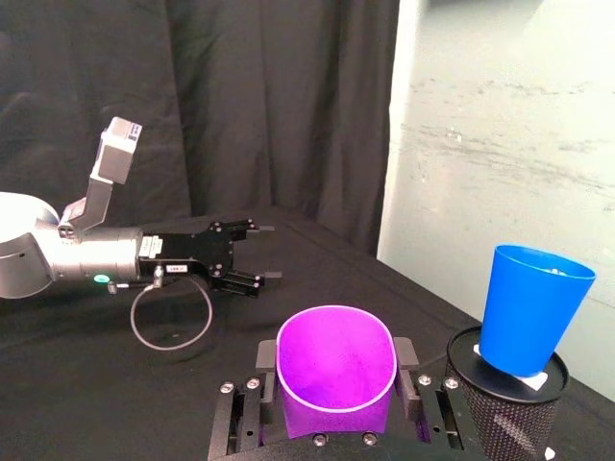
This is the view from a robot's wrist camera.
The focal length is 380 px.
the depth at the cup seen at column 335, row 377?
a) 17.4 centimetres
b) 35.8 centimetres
a)
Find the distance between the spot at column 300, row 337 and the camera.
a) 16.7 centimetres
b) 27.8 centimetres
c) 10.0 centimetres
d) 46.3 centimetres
a)
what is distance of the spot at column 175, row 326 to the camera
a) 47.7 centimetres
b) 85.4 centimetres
a)
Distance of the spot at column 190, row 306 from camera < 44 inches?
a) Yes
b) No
a)
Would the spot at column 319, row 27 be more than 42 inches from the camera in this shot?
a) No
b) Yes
a)
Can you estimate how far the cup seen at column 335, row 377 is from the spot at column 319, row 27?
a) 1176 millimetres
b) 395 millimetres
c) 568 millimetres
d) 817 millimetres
d)
